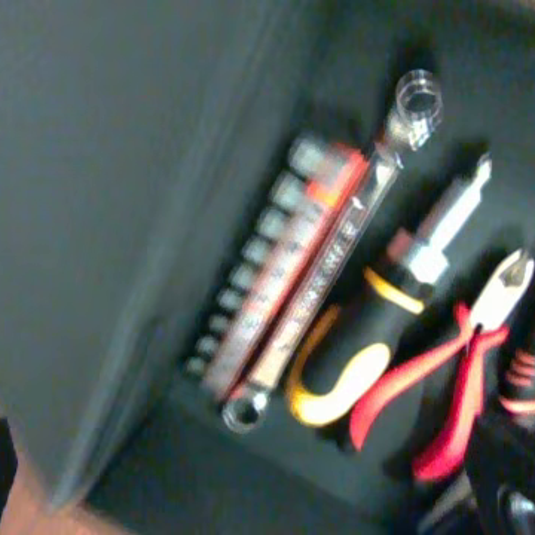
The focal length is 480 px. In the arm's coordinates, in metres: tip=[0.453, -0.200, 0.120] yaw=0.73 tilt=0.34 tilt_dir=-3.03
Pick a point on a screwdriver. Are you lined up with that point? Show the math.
Screwdriver: at (342, 358)
Where the gripper would land: (314, 285)
Gap right in the picture ≈ 0.013 m
Gap up in the picture ≈ -0.025 m
Picture right, in the arm's axes = (cos(yaw), sin(yaw)) = (cos(0.73), sin(0.73)) = (0.745, 0.667)
Picture up, in the arm's axes = (-sin(yaw), cos(yaw)) = (-0.667, 0.745)
Move = gap right * picture right + gap up * picture up = 0.013 * (0.745, 0.667) + (-0.025) * (-0.667, 0.745) = (0.026, -0.010) m
New position = tip + move = (0.453, -0.200) + (0.026, -0.010) = (0.479, -0.210) m
Distance to move = sqrt(0.026^2 + (-0.010)^2) = 0.028 m
Lined up (within 0.02 m)? 0.028 >= 0.02, so no
